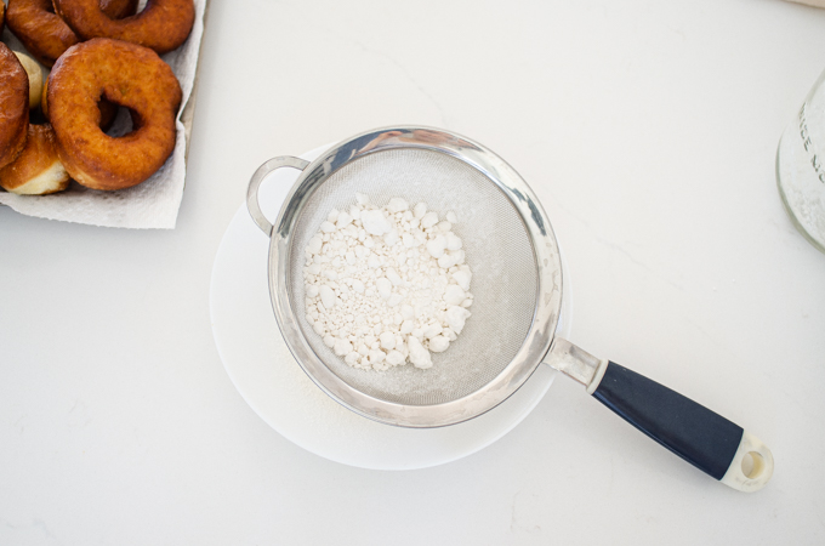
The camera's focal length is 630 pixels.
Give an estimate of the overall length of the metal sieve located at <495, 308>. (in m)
Around 0.335 m.

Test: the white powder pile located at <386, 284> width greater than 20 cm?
No.

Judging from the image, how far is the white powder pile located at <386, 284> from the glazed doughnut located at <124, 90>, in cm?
Around 19.6 cm.

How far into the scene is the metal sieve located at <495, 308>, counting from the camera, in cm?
Around 37.4 cm.

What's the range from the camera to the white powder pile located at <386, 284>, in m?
Around 0.358 m.

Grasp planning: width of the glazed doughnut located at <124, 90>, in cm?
Around 8.8 cm.

